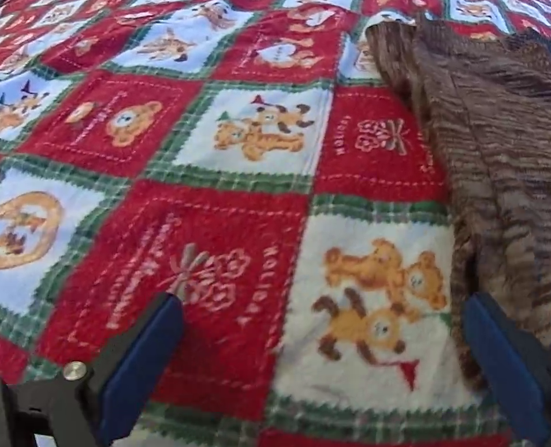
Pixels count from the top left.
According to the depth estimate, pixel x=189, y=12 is 285 millimeters from the camera.
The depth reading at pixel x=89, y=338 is 111 millimeters.
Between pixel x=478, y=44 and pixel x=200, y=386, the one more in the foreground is pixel x=200, y=386.
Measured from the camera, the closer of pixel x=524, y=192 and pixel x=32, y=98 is pixel x=524, y=192.
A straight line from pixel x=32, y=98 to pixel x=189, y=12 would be 167 millimeters long.
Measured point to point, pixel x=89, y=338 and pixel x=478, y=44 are 312 millimeters apart.
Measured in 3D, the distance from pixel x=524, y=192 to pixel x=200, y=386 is 147 millimeters.
